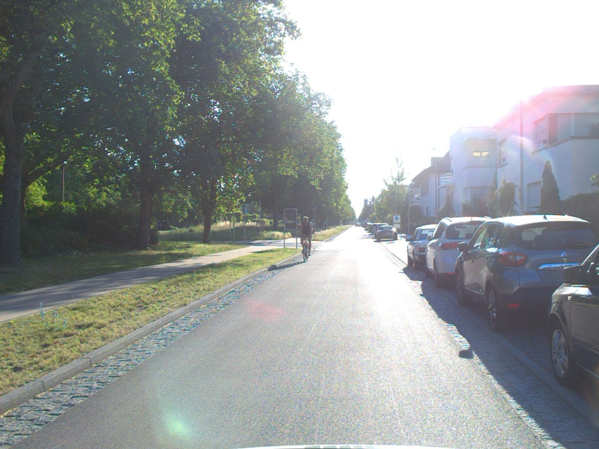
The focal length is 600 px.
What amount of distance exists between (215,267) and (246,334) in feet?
33.9

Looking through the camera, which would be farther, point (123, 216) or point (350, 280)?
point (123, 216)

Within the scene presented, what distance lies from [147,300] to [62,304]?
1600 mm

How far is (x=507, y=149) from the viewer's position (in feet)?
123

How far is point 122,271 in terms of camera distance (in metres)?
16.5

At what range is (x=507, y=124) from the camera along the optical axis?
37493 millimetres

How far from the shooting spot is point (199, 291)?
12.7 meters

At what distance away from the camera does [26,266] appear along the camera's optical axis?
15.8 metres

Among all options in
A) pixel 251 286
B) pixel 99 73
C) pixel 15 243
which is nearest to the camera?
pixel 251 286

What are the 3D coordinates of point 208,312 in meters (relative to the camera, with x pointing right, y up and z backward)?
(-1.56, -1.45, -10.49)

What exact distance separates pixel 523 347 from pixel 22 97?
44.1 ft

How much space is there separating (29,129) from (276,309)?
31.8 ft

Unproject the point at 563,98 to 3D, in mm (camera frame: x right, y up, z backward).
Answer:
(13026, 5916, -29413)

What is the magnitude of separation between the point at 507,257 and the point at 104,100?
1714cm

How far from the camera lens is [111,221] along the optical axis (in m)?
24.5

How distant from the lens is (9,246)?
50.4ft

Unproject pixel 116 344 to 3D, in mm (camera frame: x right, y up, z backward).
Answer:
(-2245, -1408, -7535)

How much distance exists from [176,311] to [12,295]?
10.9ft

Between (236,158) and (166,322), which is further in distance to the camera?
(236,158)

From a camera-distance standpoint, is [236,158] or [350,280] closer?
[350,280]

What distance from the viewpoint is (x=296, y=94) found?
113ft

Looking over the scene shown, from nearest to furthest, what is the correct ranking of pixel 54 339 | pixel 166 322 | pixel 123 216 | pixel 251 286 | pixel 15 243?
pixel 54 339
pixel 166 322
pixel 251 286
pixel 15 243
pixel 123 216

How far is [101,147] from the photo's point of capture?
25.6 m
